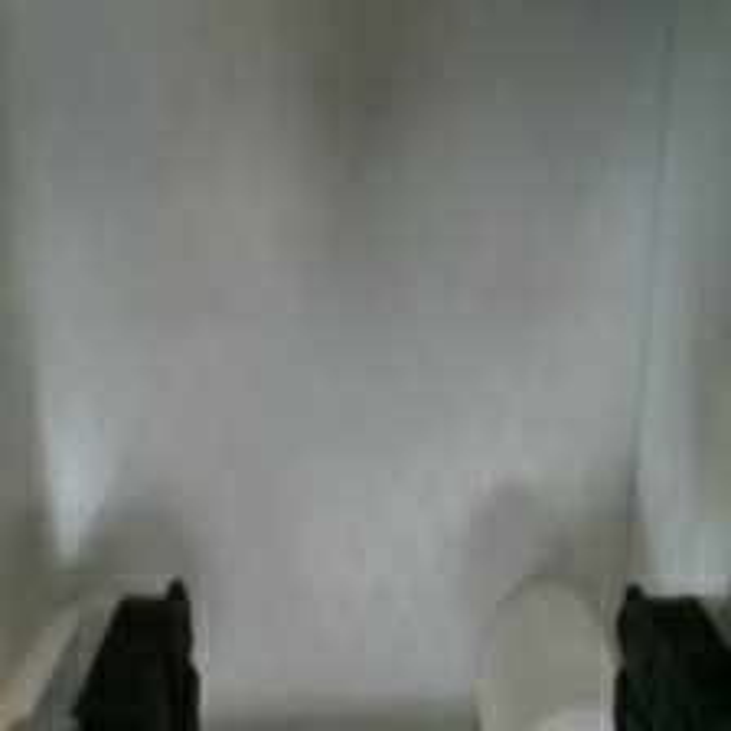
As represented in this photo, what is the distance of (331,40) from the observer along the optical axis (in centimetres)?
10.4

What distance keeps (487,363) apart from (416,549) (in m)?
0.03

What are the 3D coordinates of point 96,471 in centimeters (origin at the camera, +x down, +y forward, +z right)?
(1.5, 12.0, -6.3)

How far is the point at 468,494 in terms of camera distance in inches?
4.82

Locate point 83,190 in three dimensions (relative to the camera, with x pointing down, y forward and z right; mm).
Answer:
(-20, 108, -60)

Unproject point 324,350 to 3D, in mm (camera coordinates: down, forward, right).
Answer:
(-1, 115, -10)

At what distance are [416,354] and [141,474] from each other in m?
0.07

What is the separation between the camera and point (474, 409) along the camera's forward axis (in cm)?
11.9

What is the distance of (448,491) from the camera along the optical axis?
0.12 m

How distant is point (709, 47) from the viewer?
0.11m

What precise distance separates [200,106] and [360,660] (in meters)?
0.08

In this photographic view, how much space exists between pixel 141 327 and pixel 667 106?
0.12 metres

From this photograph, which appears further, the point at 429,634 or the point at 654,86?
the point at 429,634

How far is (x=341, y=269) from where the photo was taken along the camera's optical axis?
0.369 feet

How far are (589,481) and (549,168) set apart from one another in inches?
1.71

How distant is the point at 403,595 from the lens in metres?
0.13

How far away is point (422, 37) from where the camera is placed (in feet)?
0.34

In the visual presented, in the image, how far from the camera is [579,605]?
127 mm
